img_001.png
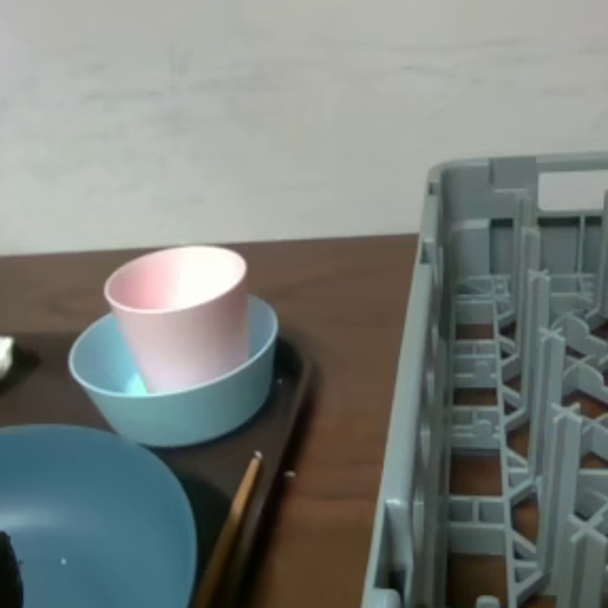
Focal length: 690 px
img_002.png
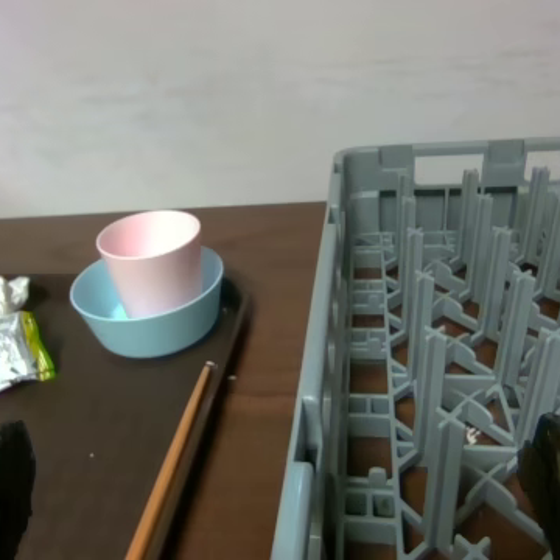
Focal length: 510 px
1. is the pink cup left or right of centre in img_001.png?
left
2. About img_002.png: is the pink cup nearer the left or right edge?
left
